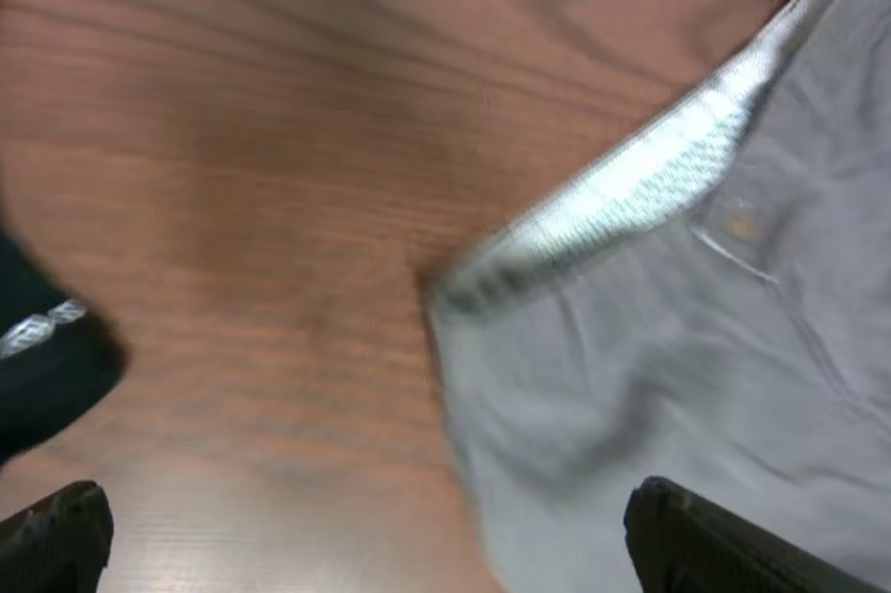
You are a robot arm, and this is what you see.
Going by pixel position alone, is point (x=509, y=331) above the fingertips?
Yes.
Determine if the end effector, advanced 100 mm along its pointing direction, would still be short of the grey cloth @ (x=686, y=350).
Yes
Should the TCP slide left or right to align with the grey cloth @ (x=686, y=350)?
The answer is right.
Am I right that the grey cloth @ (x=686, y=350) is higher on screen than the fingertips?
Yes.
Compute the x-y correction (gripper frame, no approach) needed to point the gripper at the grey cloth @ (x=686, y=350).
You'd move 168 mm to the right and 77 mm down.
